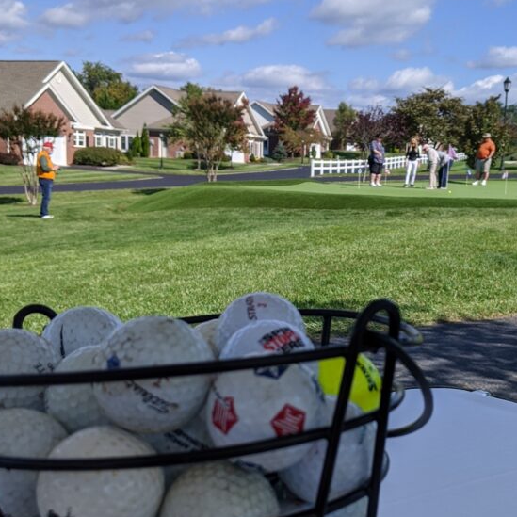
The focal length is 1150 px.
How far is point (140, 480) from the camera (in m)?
0.440
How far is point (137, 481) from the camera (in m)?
0.440
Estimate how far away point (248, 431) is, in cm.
44.0
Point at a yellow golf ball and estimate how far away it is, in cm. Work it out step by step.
Pixel: (359, 380)
Edges: (318, 364), (380, 394)
Apparent size = sqrt((380 - 318)^2 + (394 - 364)^2) = 69 px
Actual size ≈ 2.6 cm
Depth = focal length * actual size / apparent size = 1150 * 2.6 / 69 = 43.3 cm
